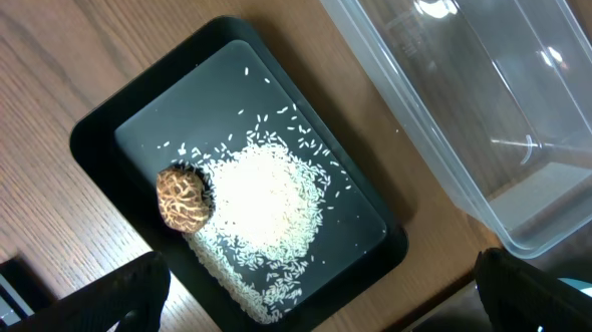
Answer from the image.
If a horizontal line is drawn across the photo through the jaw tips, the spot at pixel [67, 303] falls below it.
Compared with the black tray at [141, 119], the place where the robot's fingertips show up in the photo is lower.
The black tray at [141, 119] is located 28.5 cm from the end effector's fingertips.
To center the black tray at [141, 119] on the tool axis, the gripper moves 17.5 cm left and 3.7 cm down.
